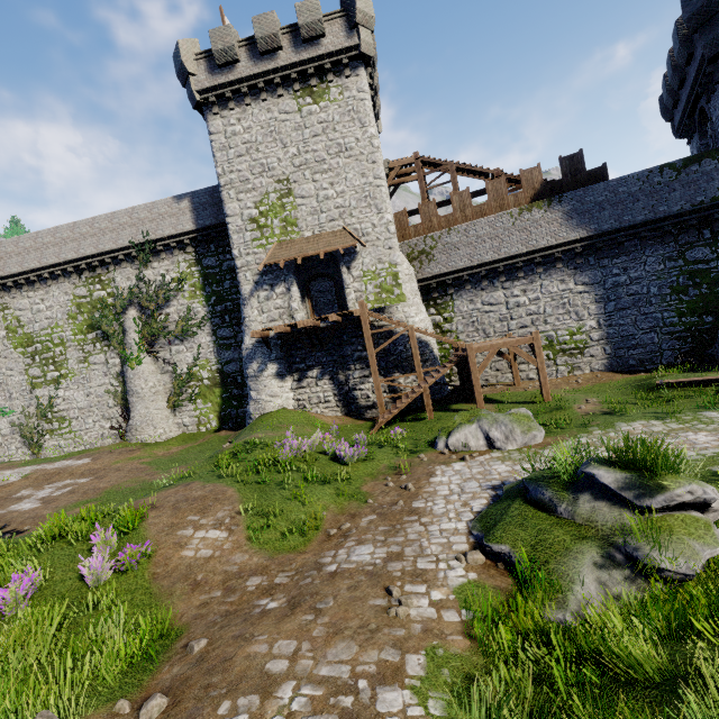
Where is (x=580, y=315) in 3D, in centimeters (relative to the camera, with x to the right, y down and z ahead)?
(1241, -249, 2020)

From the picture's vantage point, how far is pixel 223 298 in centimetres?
2495

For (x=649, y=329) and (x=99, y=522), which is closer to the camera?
(x=99, y=522)

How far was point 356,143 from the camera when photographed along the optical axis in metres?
20.6

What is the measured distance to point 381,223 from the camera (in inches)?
814

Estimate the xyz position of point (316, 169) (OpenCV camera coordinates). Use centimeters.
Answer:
(-252, -1107, 2091)

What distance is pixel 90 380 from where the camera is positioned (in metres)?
26.3

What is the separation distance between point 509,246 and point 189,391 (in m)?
23.0

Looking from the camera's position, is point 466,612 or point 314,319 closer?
point 466,612

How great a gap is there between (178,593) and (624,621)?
24.0 ft

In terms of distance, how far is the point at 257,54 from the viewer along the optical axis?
67.2ft

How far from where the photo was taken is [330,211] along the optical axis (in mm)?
20938

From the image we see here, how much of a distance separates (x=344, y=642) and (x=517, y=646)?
88.9 inches

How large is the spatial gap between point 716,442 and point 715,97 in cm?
1815

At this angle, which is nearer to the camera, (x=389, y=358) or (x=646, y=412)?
(x=646, y=412)

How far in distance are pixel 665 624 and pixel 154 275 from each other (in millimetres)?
29284

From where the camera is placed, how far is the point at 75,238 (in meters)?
25.3

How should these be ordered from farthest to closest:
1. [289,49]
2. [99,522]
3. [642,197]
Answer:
[289,49]
[642,197]
[99,522]

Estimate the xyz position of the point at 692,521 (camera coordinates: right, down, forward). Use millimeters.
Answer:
(5270, 2568, 5688)

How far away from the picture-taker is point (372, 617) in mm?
5387

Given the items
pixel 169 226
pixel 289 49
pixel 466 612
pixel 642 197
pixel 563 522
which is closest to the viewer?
pixel 466 612

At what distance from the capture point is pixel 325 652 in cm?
480

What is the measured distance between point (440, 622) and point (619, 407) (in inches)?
463
